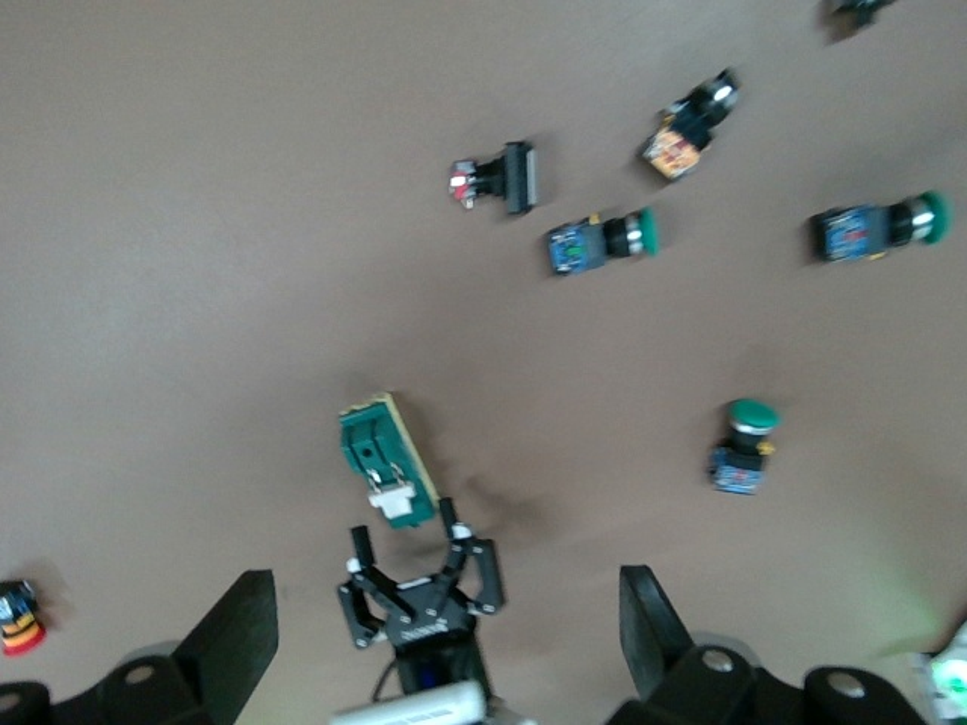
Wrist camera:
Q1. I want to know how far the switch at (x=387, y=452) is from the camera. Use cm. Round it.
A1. Approximately 49 cm.

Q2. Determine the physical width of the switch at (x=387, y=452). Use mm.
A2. Approximately 54 mm.

